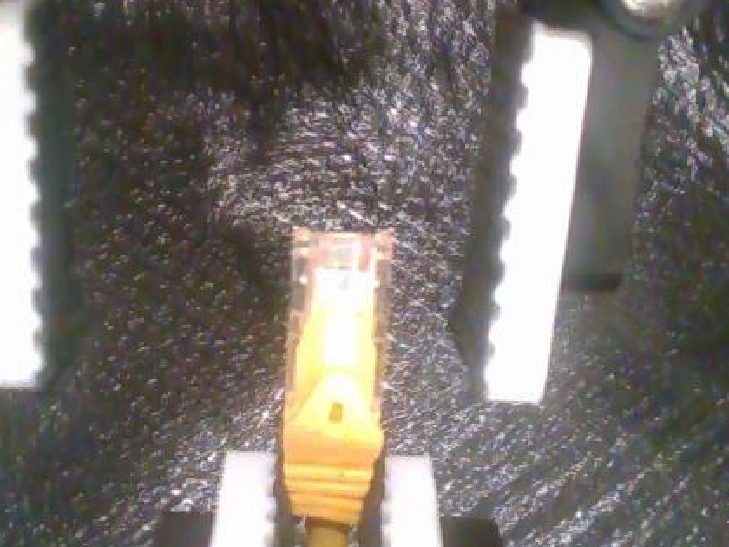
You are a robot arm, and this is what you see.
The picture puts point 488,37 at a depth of 17.5 inches.
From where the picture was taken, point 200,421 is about 16.9 inches away.
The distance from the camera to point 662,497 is 17.8 inches.
